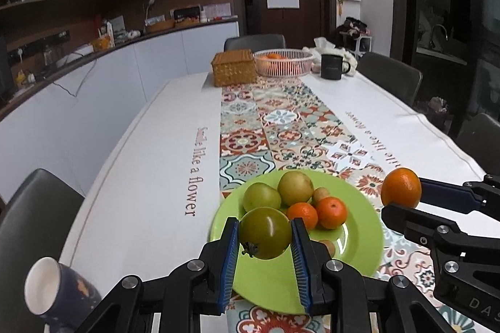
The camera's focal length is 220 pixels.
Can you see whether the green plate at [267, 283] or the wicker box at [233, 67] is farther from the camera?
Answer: the wicker box
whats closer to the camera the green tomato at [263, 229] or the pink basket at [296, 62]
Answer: the green tomato
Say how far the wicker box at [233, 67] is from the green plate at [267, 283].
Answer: 69.6 cm
